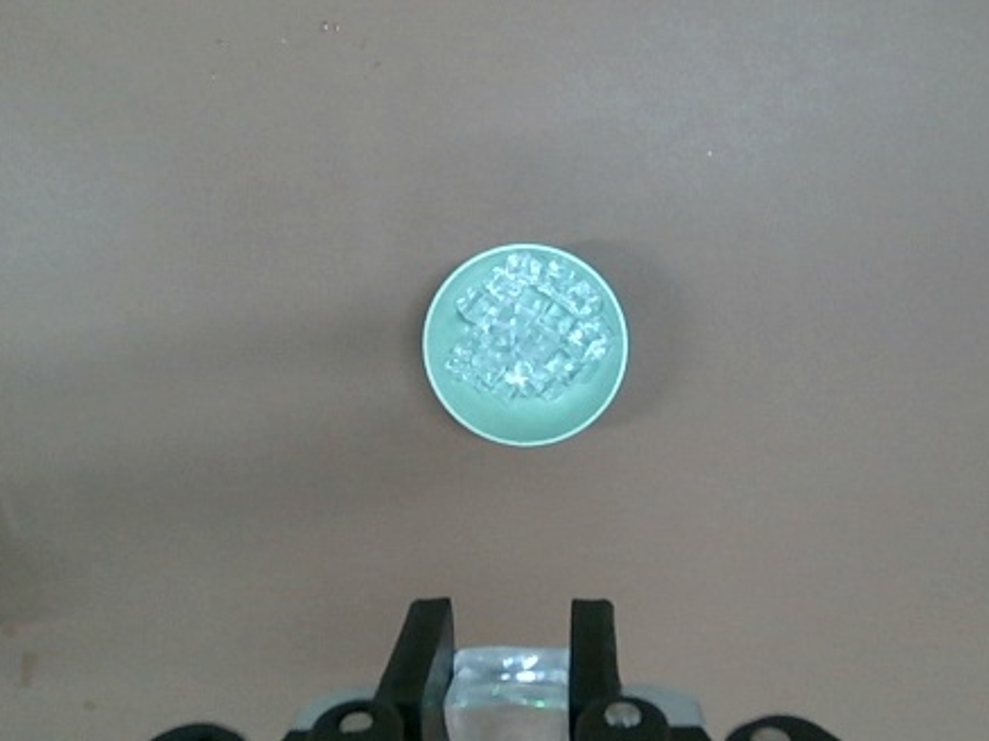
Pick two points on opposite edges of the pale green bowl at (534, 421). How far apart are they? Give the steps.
True size ≈ 13.4 cm
Edges: (423, 345), (626, 345)
Apparent size = 626 − 423 = 203 px
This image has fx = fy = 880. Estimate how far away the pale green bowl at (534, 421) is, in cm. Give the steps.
Depth = focal length × true size / apparent size = 880 × 13.4 / 203 = 58.1 cm
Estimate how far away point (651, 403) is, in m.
0.631
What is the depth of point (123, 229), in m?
0.618
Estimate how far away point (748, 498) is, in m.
0.640
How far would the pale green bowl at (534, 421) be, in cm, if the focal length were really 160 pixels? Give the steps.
Depth = focal length × true size / apparent size = 160 × 13.4 / 203 = 10.6 cm
